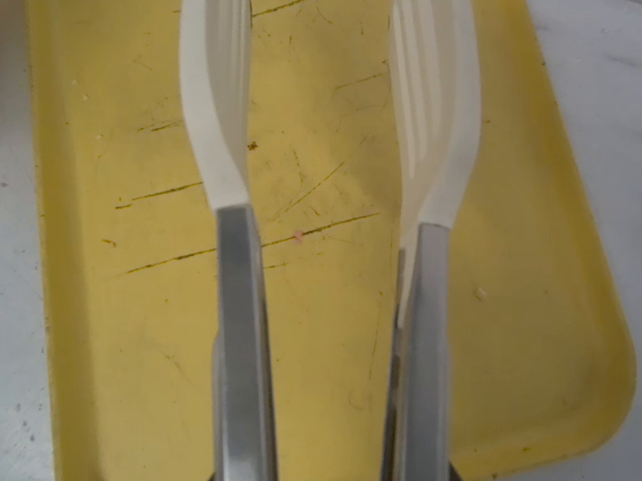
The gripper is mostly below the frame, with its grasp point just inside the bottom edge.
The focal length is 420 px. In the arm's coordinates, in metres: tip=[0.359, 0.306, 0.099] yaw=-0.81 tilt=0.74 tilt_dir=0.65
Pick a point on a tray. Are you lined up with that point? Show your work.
Tray: pixel (531, 318)
Going straight down, the gripper lands at: (317, 431)
Error right in the image ≈ 0.090 m
Error up in the image ≈ 0.042 m
Image right, in the arm's axes = (cos(yaw), sin(yaw)) = (cos(-0.81), sin(-0.81)) = (0.689, -0.724)
Image up, in the arm's axes = (-sin(yaw), cos(yaw)) = (0.724, 0.689)
Move = error right · image right + error up · image up = 0.090 · (0.689, -0.724) + 0.042 · (0.724, 0.689) = (0.092, -0.036) m
Goal = tip + move = (0.359, 0.306) + (0.092, -0.036) = (0.451, 0.270) m
Length of the move = √(0.092² + (-0.036)²) = 0.099 m
Lined up (within 0.02 m)? 0.099 ≥ 0.02, so no
